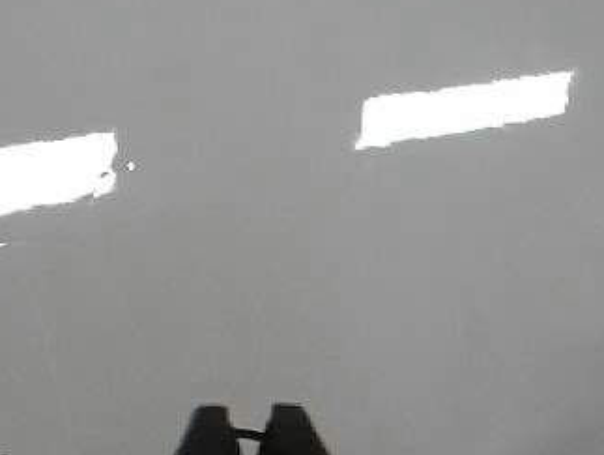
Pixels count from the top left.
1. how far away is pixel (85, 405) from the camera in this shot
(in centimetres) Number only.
29.7
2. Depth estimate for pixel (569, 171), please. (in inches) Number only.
19.6
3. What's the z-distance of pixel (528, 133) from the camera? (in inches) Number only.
19.4
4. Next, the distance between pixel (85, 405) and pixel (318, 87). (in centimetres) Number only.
19.0
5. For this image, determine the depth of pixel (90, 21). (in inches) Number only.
14.3
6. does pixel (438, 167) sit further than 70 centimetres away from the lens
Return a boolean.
False
